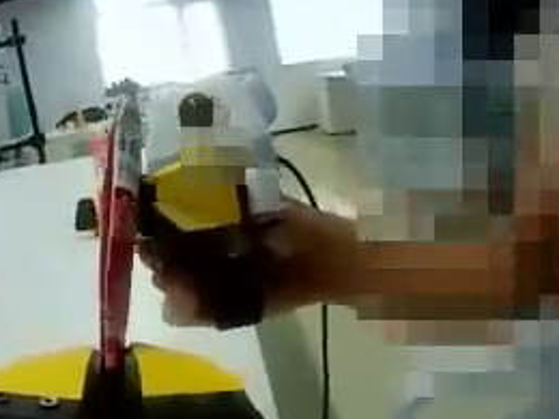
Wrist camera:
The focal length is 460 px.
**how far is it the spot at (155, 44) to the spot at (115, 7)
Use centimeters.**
~63.1 centimeters

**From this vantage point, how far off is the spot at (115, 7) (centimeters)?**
~436.5 centimeters

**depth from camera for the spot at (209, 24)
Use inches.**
~179.4 inches

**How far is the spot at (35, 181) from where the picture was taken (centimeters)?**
~143.6 centimeters

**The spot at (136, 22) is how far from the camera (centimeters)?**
~443.3 centimeters

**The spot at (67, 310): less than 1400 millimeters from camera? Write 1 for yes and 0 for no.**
1

